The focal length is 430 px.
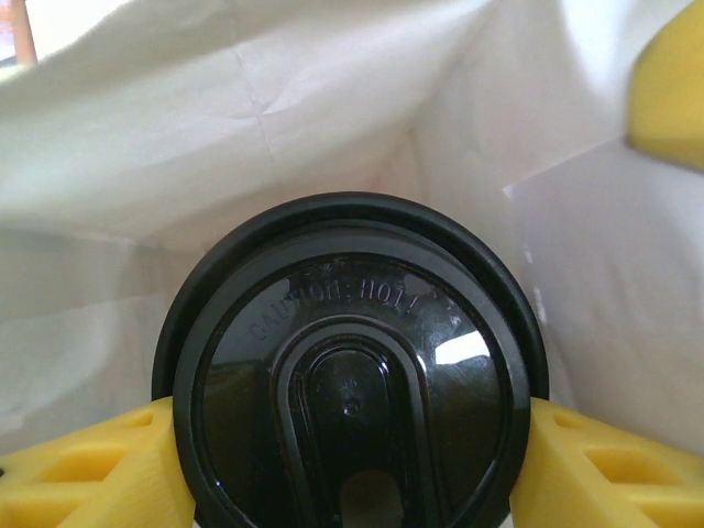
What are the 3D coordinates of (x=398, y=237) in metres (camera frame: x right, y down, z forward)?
(0.010, -0.005, 0.082)

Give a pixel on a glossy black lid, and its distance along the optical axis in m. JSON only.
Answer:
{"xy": [462, 330], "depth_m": 0.084}

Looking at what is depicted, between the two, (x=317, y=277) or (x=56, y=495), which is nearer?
(x=56, y=495)

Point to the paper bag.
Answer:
[219, 132]

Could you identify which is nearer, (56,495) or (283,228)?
(56,495)

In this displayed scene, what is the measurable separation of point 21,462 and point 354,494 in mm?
56

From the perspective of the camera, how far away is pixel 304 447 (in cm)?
8.1

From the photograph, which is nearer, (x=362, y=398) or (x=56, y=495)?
(x=56, y=495)

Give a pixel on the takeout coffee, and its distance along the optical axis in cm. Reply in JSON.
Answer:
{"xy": [352, 374], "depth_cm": 8.2}

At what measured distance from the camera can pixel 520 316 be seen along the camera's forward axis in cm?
9.0

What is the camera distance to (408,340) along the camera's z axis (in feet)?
0.272

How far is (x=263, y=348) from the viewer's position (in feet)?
0.269

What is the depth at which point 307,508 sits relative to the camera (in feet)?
0.265

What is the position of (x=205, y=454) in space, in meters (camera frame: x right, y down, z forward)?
(-0.026, 0.035, 0.080)

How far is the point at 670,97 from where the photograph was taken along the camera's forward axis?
6.3 centimetres

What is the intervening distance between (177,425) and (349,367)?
35 mm

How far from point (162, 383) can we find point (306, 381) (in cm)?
3.2

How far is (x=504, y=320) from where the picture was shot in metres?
0.083

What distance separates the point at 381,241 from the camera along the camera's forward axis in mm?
82

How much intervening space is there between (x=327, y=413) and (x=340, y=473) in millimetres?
12
